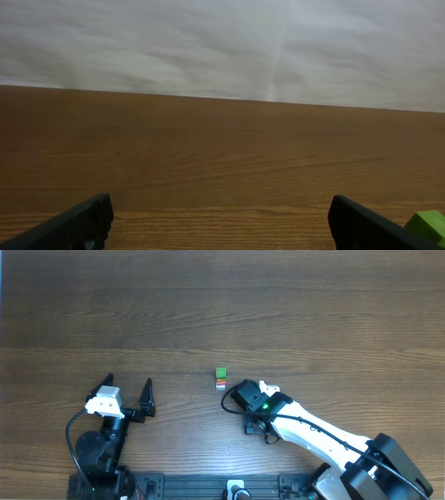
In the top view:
the green cube at x=430, y=224 left or right of hand ... right
gripper line to the green cube at x=430, y=224, vertical (wrist cam) ... 10.0 centimetres down
